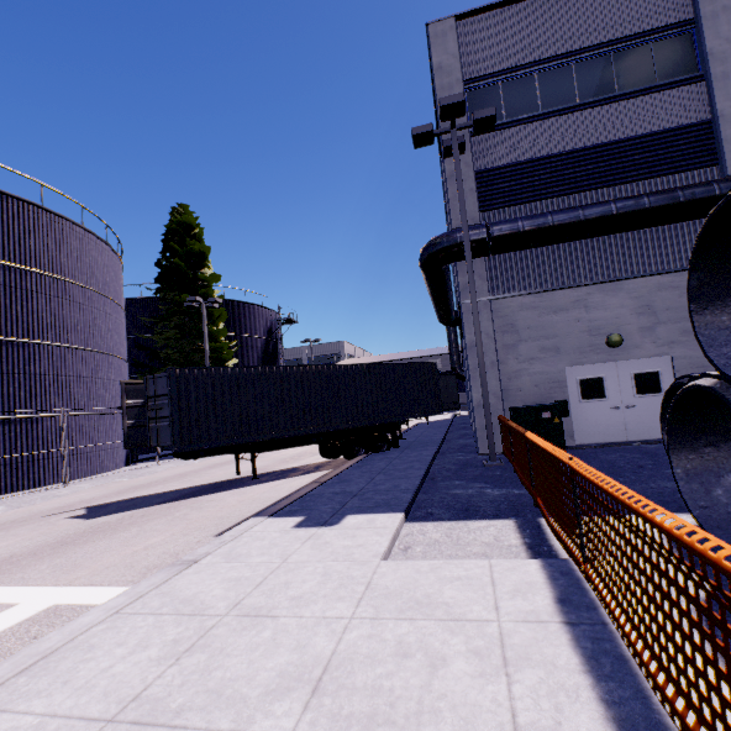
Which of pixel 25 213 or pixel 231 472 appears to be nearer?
pixel 231 472

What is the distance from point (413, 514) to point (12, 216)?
20.5 metres

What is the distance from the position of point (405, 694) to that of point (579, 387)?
39.4 ft

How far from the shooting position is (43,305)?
1754 centimetres

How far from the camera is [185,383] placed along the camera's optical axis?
38.6 ft

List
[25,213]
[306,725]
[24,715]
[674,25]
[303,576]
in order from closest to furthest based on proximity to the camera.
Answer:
[306,725], [24,715], [303,576], [674,25], [25,213]

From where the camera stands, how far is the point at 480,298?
42.7ft

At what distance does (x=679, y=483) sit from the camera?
5160 millimetres

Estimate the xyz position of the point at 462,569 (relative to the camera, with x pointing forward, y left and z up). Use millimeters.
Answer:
(4138, -1040, -2193)

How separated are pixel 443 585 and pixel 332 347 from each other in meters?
75.8

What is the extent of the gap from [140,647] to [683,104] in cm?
1803

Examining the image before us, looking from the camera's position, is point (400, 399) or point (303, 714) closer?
point (303, 714)

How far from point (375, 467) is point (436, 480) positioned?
2.56 meters

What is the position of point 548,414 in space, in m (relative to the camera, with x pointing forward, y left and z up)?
(11.12, -5.24, -1.42)

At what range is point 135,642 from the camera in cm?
341

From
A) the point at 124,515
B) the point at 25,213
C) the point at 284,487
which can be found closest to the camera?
the point at 124,515

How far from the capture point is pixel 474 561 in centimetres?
432

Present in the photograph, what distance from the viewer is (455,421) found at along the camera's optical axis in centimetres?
3217

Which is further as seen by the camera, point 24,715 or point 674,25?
point 674,25

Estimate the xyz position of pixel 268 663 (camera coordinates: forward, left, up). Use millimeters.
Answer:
(2907, 723, -2240)

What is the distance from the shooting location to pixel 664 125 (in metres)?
12.3

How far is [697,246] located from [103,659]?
693 cm

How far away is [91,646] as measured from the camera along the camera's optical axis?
3424mm
